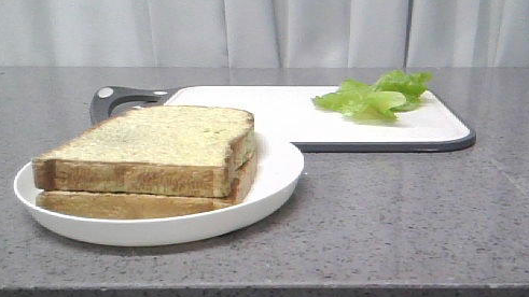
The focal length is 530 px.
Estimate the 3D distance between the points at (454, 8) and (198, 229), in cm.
70.0
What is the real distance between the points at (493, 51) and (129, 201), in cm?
72.8
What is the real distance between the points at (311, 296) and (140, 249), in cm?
9.8
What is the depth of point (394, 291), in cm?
25.9
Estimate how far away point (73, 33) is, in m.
0.840
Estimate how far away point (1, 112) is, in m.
0.874
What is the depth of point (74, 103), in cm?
89.1
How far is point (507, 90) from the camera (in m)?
0.854
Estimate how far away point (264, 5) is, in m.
0.806
